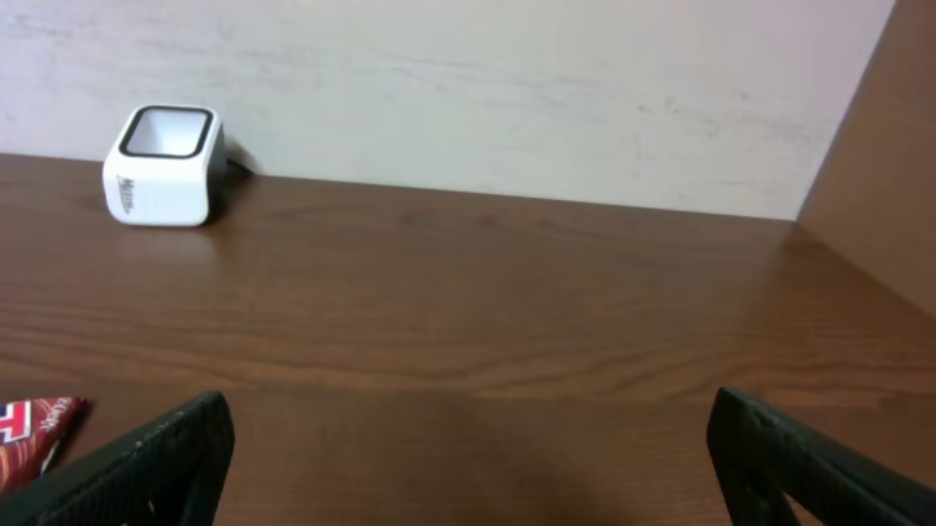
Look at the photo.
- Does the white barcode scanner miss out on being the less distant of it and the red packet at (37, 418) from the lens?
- Yes.
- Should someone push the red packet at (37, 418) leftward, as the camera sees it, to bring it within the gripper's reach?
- No.
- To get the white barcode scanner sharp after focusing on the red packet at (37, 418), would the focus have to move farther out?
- Yes.
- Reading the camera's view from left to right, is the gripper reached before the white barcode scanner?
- No.
